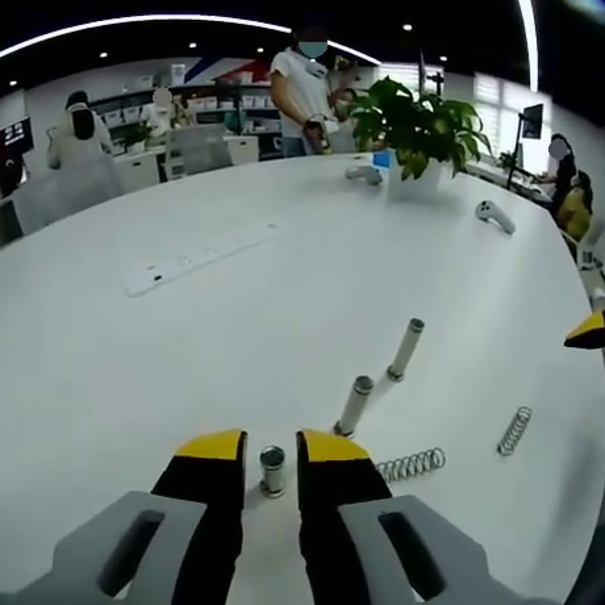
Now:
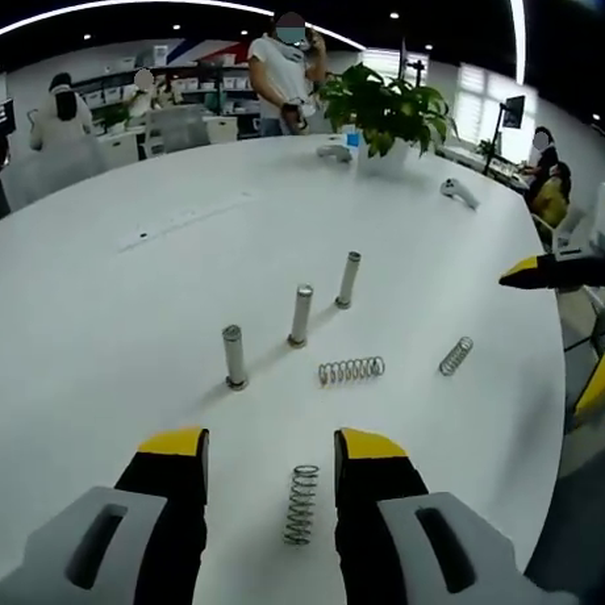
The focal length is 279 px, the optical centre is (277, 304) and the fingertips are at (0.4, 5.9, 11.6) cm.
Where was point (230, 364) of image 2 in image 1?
[266, 478]
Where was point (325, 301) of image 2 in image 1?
[374, 370]
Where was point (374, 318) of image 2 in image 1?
[426, 386]
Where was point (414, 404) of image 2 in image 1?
[471, 494]
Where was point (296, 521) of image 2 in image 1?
out of view
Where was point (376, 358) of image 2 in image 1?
[435, 450]
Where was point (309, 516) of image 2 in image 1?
out of view
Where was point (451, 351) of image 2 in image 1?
[510, 427]
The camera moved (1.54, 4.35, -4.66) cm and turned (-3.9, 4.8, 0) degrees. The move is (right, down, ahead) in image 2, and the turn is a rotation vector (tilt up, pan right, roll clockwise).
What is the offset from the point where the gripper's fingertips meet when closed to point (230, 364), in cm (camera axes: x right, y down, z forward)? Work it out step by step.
Match in image 1: (266, 478)
Lens distortion: too large to triangulate
Depth by eye ≈ 18.0 cm
Right of the camera = (x - centre x) * depth / focal length = (230 - 277) * 18.0 / 279 = -3.0 cm
Down from the camera = (y - centre y) * depth / focal length = (364 - 304) * 18.0 / 279 = 3.9 cm
From the fingertips = (right, down, depth) - fingertips = (-3.0, 3.9, 18.0) - (0.4, 5.9, 11.6) = (-3.4, -2.0, 6.4) cm
Would closing now pinch that exact spot? no
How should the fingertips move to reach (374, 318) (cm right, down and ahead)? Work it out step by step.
Match in image 1: (426, 386)
Lens distortion: too large to triangulate
Depth by eye ≈ 26.2 cm
Right of the camera ≈ 9.5 cm
Down from the camera ≈ 1.5 cm
From the fingertips = (right, down, depth) - fingertips = (9.5, 1.5, 26.2) - (0.4, 5.9, 11.6) = (9.1, -4.4, 14.6) cm
Would closing now pinch that exact spot? no
